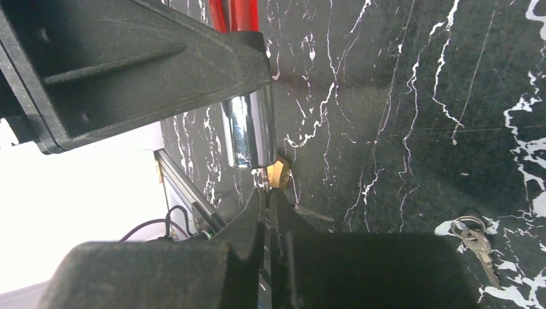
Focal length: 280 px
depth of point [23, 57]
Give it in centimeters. Around 8.9 centimetres.
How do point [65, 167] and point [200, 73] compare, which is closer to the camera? Point [200, 73].
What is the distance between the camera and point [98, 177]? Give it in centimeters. Around 64.4 centimetres.
